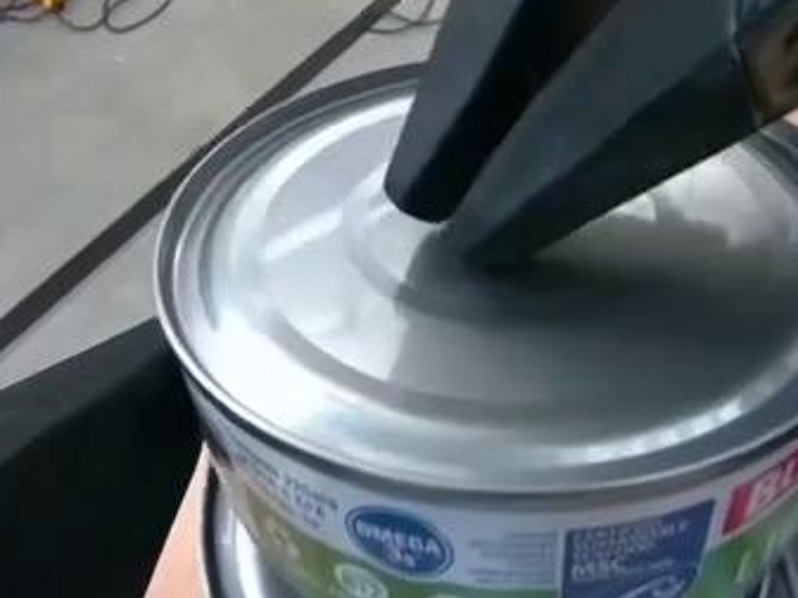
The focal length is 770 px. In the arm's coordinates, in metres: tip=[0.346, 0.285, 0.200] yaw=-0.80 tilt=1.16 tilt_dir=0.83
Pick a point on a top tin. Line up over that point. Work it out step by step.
Top tin: at (618, 366)
Spot straight below the gripper: (515, 333)
Error right in the picture ≈ 0.010 m
Error up in the picture ≈ -0.022 m
Picture right, in the arm's axes = (cos(yaw), sin(yaw)) = (cos(-0.80), sin(-0.80)) = (0.697, -0.717)
Picture up, in the arm's axes = (-sin(yaw), cos(yaw)) = (0.717, 0.697)
Move = error right × picture right + error up × picture up = 0.010 × (0.697, -0.717) + (-0.022) × (0.717, 0.697) = (-0.009, -0.023) m
New position = tip + move = (0.346, 0.285) + (-0.009, -0.023) = (0.337, 0.262) m
Distance to move = √((-0.009)² + (-0.023)²) = 0.025 m
Already lined up (within 0.02 m)? 0.025 ≥ 0.02, so no
